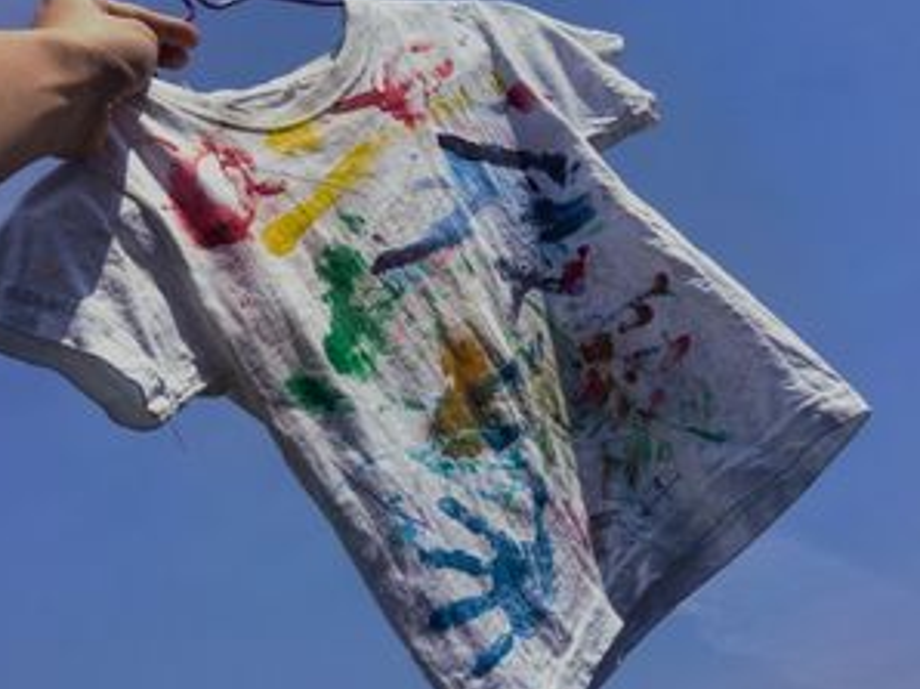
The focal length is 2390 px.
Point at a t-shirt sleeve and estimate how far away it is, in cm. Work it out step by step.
Pixel: (91, 298)
Edge pixels: (7, 220), (196, 393)
Size in the image = sqrt((196 - 7)^2 + (393 - 220)^2) = 256 px
Real size: about 13.7 cm
Depth = focal length * real size / size in the image = 2390 * 13.7 / 256 = 127.9 cm
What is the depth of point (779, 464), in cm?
142.8
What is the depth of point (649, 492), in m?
1.437
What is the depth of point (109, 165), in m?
1.313
